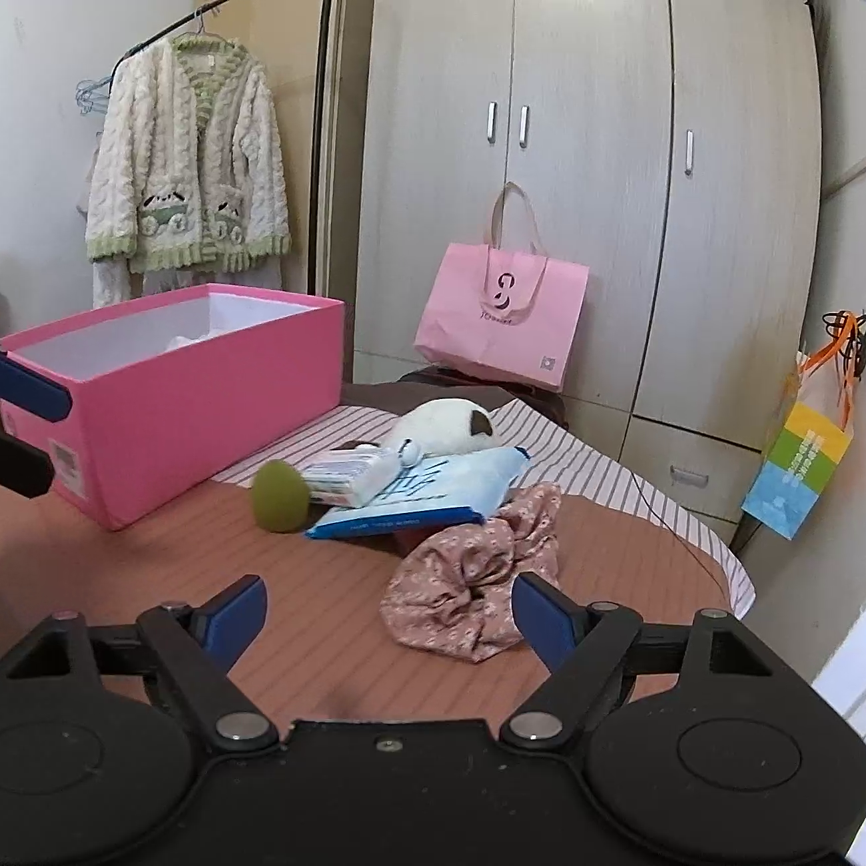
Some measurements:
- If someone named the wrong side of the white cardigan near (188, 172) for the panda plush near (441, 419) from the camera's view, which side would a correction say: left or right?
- Right
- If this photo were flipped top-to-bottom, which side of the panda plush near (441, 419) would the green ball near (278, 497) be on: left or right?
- Left
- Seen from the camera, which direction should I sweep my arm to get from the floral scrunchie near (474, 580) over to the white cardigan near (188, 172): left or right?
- Left
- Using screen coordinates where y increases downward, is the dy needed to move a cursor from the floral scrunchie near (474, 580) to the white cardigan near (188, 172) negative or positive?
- Negative
